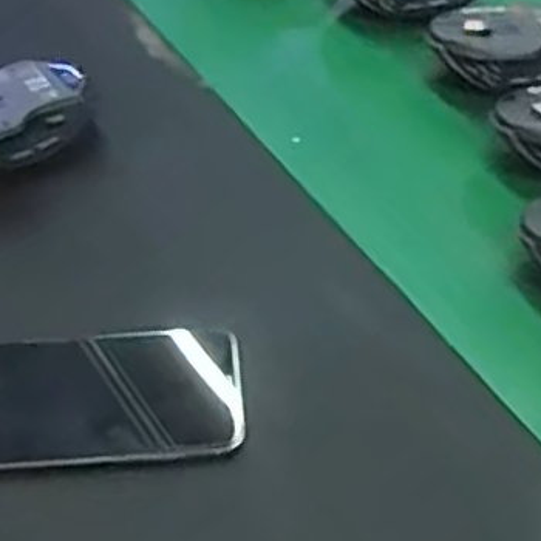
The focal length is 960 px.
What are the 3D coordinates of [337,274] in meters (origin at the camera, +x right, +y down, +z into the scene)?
(0.041, 0.002, 0.593)

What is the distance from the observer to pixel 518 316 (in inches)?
23.04

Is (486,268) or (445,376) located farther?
(486,268)

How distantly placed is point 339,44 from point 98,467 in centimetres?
38.6

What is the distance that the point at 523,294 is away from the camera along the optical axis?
1.948ft

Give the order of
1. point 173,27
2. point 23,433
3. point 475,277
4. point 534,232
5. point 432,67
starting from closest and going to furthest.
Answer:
point 23,433 < point 534,232 < point 475,277 < point 432,67 < point 173,27

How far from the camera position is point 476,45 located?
65.0cm

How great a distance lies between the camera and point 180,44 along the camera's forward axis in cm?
81.7

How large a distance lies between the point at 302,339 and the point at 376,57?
24.2 centimetres

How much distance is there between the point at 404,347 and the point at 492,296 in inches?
2.79

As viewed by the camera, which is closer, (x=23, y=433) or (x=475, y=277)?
(x=23, y=433)

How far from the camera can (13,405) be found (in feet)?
1.65

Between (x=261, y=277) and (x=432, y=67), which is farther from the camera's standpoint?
(x=432, y=67)

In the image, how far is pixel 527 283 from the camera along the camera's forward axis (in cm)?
59.5

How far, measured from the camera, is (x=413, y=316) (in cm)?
57.4

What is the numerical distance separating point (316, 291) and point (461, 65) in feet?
0.62

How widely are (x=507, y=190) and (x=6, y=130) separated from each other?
1.046 ft

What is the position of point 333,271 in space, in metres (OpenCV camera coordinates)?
(0.039, 0.001, 0.595)

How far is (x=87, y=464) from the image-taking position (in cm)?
48.9

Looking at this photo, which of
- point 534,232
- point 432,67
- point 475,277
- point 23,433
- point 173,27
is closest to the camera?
point 23,433

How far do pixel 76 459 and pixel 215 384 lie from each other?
0.08 m

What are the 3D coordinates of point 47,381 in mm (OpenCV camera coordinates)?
(-121, 60, 512)

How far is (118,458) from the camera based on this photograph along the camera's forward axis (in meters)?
0.49
